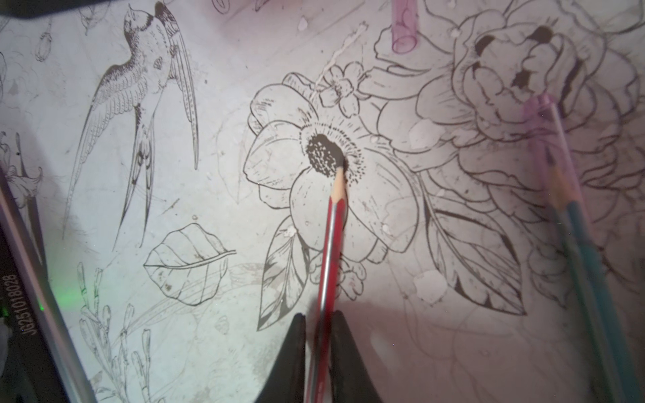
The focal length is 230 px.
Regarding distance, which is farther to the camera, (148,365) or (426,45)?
(148,365)

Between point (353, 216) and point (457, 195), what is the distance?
0.136ft

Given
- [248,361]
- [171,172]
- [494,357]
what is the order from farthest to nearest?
[171,172], [248,361], [494,357]

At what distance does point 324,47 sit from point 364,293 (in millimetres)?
108

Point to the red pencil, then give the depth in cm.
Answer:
(331, 237), 9.9 cm

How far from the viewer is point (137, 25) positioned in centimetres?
14.9

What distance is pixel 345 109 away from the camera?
105 mm

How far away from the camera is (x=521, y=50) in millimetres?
88

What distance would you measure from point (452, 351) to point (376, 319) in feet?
0.09

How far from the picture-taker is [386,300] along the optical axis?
3.65 inches

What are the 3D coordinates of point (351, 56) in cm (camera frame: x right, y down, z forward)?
(1.6, -6.2, 10.6)

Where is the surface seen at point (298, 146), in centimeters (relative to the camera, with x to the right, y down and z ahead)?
(-0.9, -2.3, 11.0)

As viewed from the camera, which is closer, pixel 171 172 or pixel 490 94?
pixel 490 94

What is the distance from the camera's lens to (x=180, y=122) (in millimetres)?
131

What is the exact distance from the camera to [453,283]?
8.7 centimetres

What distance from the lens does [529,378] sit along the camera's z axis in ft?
0.26

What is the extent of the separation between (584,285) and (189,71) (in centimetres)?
19.8

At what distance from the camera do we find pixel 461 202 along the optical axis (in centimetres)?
8.9
